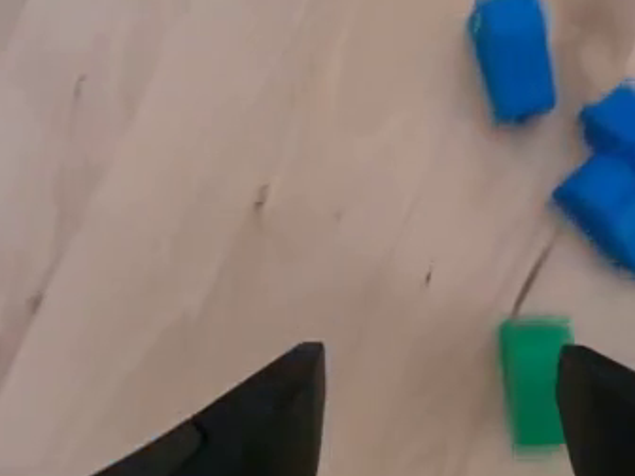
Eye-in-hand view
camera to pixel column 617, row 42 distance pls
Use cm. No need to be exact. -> 20
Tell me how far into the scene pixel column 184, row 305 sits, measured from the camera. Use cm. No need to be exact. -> 20
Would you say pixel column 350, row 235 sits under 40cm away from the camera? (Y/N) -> Y
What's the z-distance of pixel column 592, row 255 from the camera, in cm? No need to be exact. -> 19
